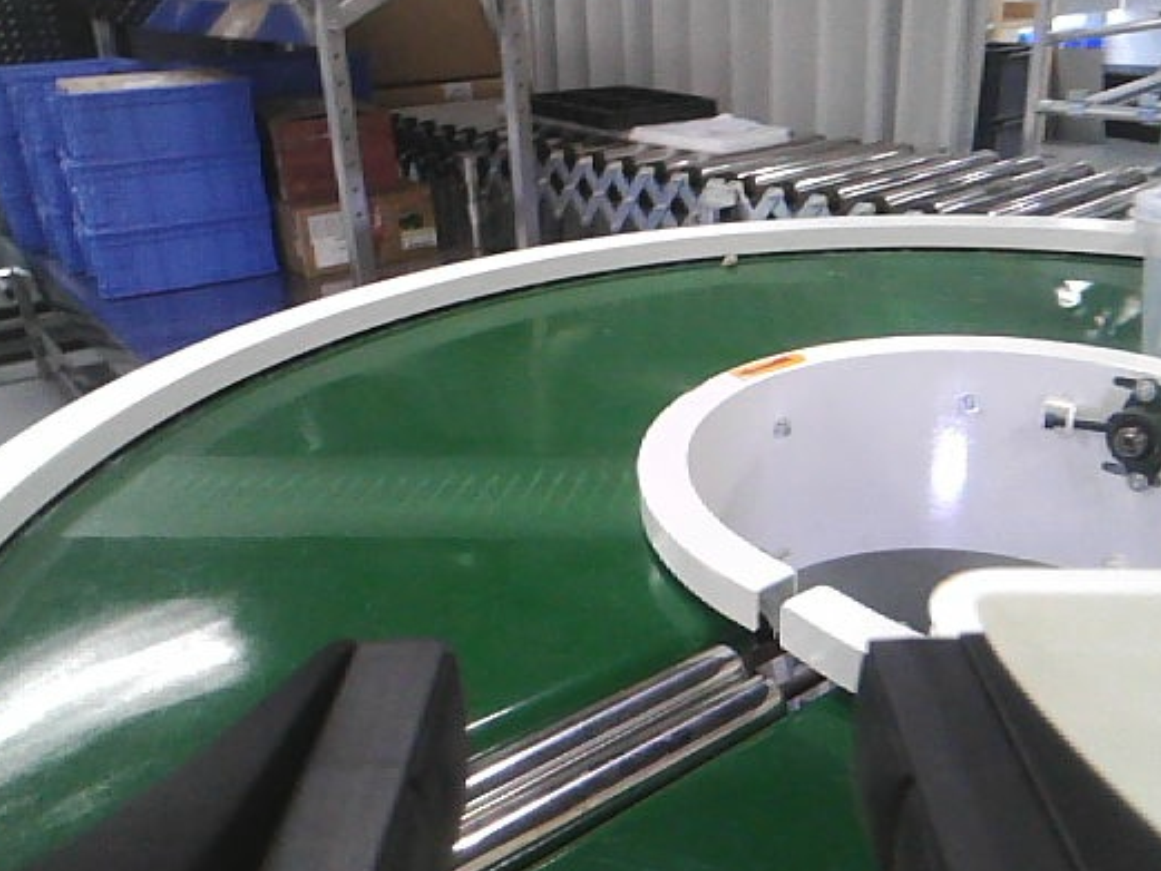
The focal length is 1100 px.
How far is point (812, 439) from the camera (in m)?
1.117
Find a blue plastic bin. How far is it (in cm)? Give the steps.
Pixel: (157, 257)
Endpoints: (176, 228), (182, 287)
Apparent size = sqrt((182 - 176)^2 + (287 - 228)^2) = 59 px
Real size: about 15.8 cm
Distance from the camera = focal length * real size / apparent size = 1100 * 15.8 / 59 = 294.6 cm
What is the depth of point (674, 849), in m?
0.563
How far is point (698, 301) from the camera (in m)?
1.428
